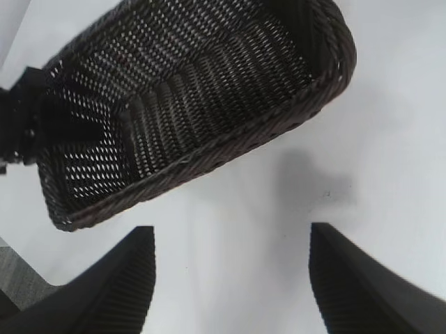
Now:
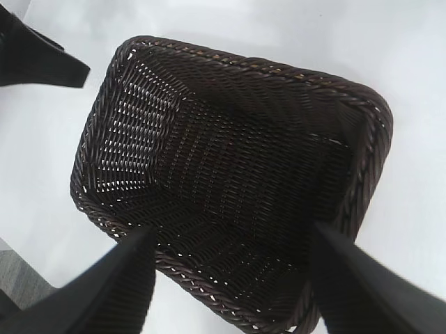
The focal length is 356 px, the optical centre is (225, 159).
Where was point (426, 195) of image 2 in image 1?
[426, 197]
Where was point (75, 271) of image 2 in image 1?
[72, 267]
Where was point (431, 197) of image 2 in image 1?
[431, 199]
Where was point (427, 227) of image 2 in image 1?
[427, 229]
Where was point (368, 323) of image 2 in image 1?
on the gripper
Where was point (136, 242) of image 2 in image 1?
on the gripper
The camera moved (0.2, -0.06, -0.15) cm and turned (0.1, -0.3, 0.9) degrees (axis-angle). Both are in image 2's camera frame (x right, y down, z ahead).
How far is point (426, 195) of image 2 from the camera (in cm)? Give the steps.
Same point in image 1: (426, 197)
Lens distortion: small
With the camera's turn undone = (426, 197) rotated by (-0.1, 0.3, -0.9) degrees = (429, 195)
Parallax in x = 429 - 426 = 3 px, too small to triangulate
Depth: about 30.5 cm
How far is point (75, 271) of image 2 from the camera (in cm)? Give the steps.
Same point in image 1: (72, 267)
Lens distortion: small
With the camera's turn undone = (72, 267) rotated by (-0.1, 0.3, -0.9) degrees = (76, 270)
Parallax in x = 76 - 75 = 1 px, too small to triangulate
Depth: about 48.2 cm
